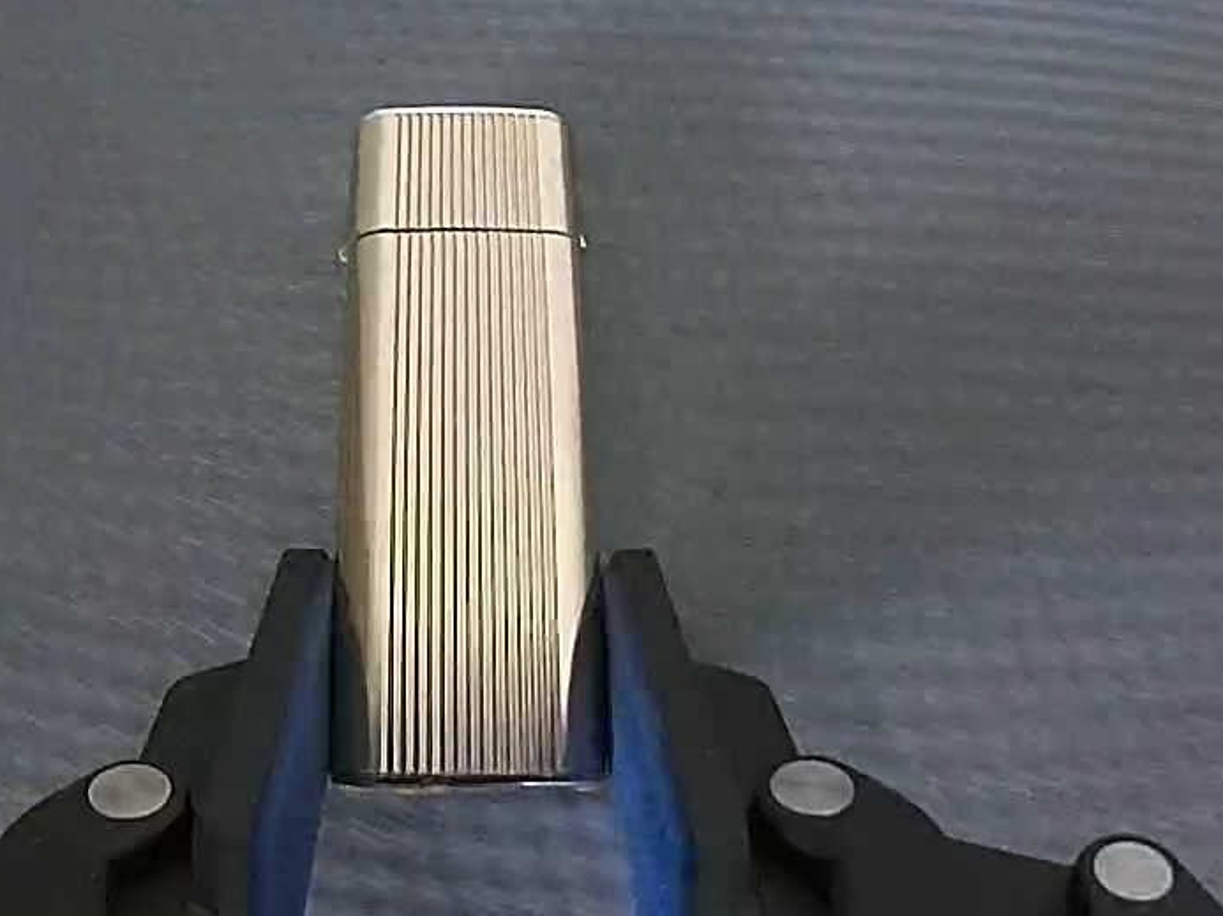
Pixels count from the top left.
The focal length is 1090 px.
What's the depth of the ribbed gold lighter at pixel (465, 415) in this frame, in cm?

12.7

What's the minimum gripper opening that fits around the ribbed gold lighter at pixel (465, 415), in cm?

2.8

